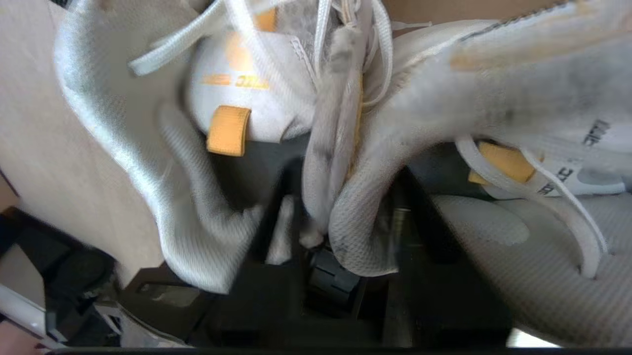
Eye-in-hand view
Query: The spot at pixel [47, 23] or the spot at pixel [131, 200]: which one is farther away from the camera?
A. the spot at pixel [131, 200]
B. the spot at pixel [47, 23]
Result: A
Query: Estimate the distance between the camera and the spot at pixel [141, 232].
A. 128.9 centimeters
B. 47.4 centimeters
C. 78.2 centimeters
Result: C
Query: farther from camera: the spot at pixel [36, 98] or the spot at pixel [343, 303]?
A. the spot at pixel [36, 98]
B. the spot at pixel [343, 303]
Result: A
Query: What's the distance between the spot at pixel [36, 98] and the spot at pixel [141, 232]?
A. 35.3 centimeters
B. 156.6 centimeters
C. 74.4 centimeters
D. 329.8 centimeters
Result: A
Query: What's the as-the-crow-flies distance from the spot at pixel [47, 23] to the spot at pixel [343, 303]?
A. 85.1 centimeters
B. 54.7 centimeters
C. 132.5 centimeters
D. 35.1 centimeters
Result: B
